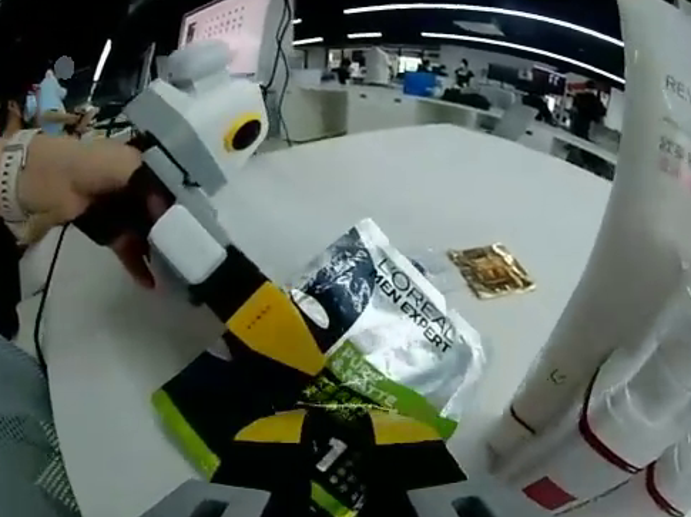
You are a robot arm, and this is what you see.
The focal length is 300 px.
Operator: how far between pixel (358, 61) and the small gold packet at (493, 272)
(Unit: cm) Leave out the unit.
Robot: 521.6
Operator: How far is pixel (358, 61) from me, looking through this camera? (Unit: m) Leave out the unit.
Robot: 4.267
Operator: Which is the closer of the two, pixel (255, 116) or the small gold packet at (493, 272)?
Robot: pixel (255, 116)
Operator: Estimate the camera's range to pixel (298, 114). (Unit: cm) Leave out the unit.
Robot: 313.5
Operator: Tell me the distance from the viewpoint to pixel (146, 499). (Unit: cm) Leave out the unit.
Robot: 8.0
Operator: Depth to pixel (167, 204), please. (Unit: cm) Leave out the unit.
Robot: 11.3
